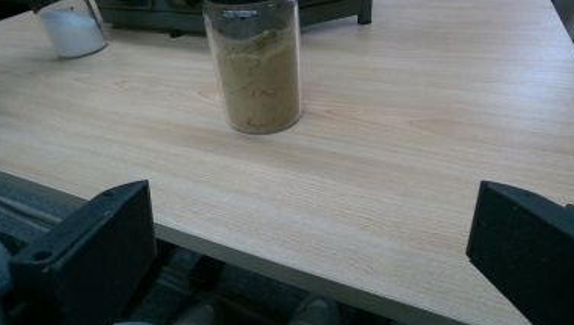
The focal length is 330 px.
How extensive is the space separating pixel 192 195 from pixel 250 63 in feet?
0.284

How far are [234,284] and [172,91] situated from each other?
61.5cm

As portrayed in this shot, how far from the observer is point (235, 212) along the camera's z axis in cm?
18.0

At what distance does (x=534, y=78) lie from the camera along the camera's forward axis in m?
0.263

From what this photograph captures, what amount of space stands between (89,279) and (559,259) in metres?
0.093

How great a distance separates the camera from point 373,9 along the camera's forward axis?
426 mm

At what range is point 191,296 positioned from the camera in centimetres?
77.3

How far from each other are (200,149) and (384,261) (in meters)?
0.139

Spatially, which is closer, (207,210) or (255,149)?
(207,210)

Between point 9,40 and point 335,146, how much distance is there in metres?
0.508

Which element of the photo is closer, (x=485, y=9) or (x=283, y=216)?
(x=283, y=216)

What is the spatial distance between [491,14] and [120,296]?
0.452 m

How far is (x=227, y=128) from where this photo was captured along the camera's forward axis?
24.4cm

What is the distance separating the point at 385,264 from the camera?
149 millimetres

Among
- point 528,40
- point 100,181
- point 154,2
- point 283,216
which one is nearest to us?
point 283,216

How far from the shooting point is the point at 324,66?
0.310 m

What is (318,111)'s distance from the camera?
0.252 meters

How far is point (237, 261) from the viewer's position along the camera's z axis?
0.166 metres

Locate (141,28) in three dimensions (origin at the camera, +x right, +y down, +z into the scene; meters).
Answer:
(-0.197, -0.182, 0.450)

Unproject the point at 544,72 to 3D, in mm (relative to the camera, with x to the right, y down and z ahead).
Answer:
(205, -71, 270)

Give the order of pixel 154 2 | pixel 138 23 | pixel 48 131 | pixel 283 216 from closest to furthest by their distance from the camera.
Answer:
pixel 283 216 < pixel 48 131 < pixel 154 2 < pixel 138 23

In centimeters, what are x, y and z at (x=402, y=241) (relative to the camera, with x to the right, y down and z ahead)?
(5.5, 3.8, 15.8)
